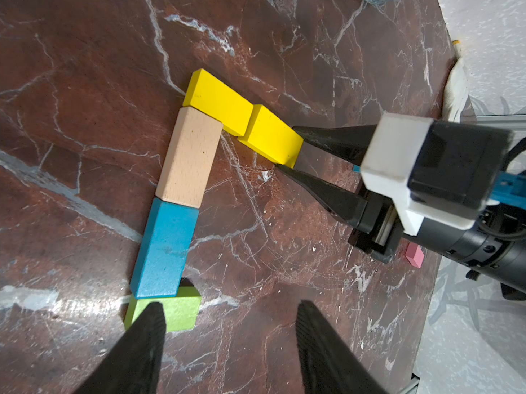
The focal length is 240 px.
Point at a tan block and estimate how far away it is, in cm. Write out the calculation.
Pixel: (189, 156)
Edges: (167, 151), (212, 164)
Apparent size = √((212 - 167)² + (164 - 151)²) = 47 px
Actual size ≈ 3.2 cm
Depth = focal length · actual size / apparent size = 240 · 3.2 / 47 = 16.3 cm
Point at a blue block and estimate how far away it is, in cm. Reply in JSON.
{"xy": [164, 250], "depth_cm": 15.9}
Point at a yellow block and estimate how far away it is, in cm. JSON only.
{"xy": [218, 102], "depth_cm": 17.0}
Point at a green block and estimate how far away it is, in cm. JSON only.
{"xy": [176, 308], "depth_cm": 17.3}
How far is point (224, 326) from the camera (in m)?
0.221
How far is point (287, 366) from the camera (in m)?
0.291
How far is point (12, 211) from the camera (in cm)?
12.3
